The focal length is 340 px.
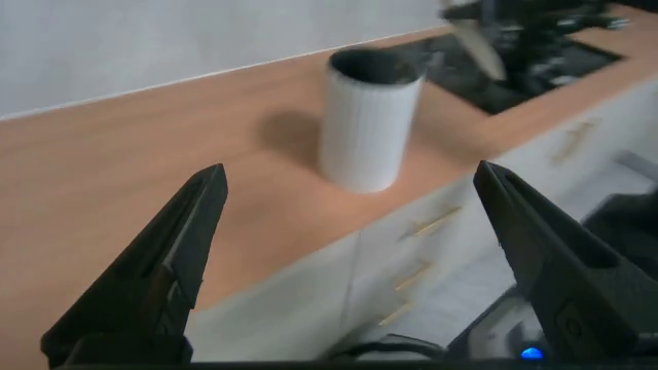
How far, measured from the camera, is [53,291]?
408mm

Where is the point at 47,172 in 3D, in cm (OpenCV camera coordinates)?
(-46.7, -2.9, 55.3)

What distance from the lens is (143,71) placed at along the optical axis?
780 mm

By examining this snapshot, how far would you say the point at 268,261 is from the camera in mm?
456

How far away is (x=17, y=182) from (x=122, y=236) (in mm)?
231

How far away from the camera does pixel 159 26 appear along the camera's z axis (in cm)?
73.9

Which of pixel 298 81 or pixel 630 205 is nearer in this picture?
pixel 630 205

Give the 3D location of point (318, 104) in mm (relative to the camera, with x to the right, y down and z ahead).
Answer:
(-19, -190, 747)

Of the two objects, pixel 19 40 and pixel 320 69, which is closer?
pixel 19 40

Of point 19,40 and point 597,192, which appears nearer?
point 19,40

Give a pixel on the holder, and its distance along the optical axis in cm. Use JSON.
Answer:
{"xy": [371, 113], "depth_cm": 46.3}

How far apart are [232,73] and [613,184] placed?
180.1 centimetres

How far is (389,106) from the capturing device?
454mm

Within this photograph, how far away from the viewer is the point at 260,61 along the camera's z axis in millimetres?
939

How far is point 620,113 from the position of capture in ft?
3.453

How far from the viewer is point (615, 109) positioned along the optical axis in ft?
3.287

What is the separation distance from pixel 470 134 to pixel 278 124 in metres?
0.413

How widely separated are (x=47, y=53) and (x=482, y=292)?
154.7 cm
